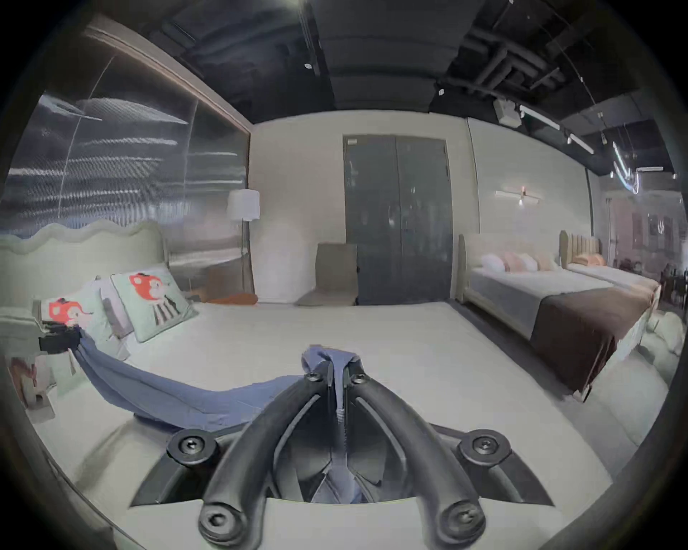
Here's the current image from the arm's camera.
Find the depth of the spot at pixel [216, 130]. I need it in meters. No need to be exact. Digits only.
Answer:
1.7
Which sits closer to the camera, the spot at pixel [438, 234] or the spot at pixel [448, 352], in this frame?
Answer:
spot at pixel [448, 352]
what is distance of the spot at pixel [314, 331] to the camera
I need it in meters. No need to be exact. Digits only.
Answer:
0.8
